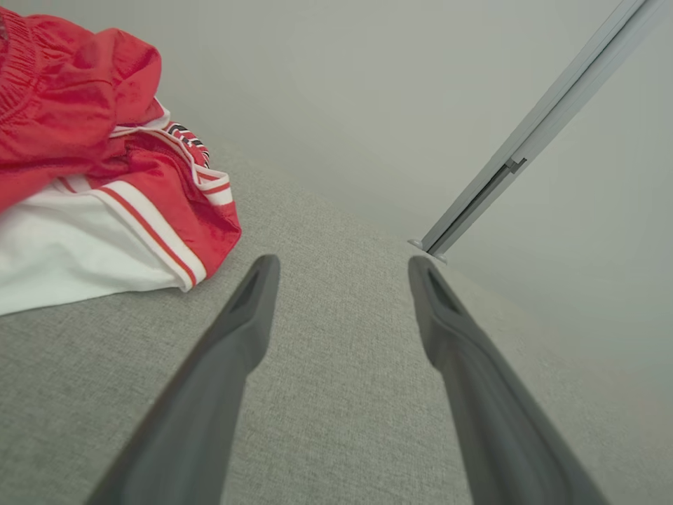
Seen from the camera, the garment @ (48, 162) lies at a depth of 18.7 cm.
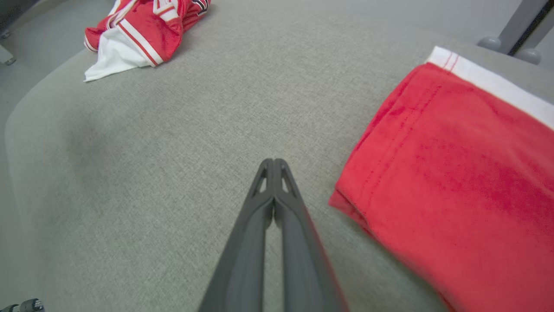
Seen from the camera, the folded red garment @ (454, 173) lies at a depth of 10.3 cm.
